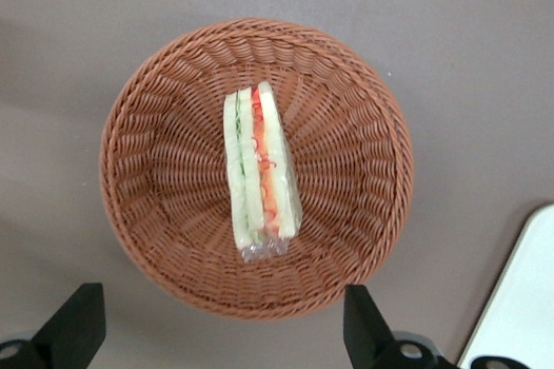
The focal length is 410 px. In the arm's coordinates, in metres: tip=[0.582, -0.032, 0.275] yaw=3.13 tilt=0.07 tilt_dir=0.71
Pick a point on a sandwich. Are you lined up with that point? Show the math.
Sandwich: at (261, 174)
Going straight down, the gripper lands at: (252, 180)
Error right in the image ≈ 0.008 m
Error up in the image ≈ 0.004 m
Image right, in the arm's axes = (cos(yaw), sin(yaw)) = (cos(3.13), sin(3.13)) = (-1.000, 0.012)
Image up, in the arm's axes = (-sin(yaw), cos(yaw)) = (-0.012, -1.000)
Move = error right × image right + error up × image up = 0.008 × (-1.000, 0.012) + 0.004 × (-0.012, -1.000) = (-0.008, -0.004) m
Target = tip + move = (0.582, -0.032) + (-0.008, -0.004) = (0.574, -0.036) m
Distance to move = √((-0.008)² + (-0.004)²) = 0.009 m
Lined up (within 0.02 m)? 0.009 < 0.02, so yes
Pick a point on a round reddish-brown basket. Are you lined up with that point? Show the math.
Round reddish-brown basket: at (150, 218)
Going straight down, the gripper lands at: (252, 180)
Error right in the image ≈ -0.112 m
Error up in the image ≈ -0.063 m
Image right, in the arm's axes = (cos(yaw), sin(yaw)) = (cos(3.13), sin(3.13)) = (-1.000, 0.012)
Image up, in the arm's axes = (-sin(yaw), cos(yaw)) = (-0.012, -1.000)
Move = error right × image right + error up × image up = -0.112 × (-1.000, 0.012) + (-0.063) × (-0.012, -1.000) = (0.113, 0.062) m
Target = tip + move = (0.582, -0.032) + (0.113, 0.062) = (0.695, 0.030) m
Distance to move = √(0.113² + 0.062²) = 0.129 m
Lined up (within 0.02 m)? 0.129 ≥ 0.02, so no
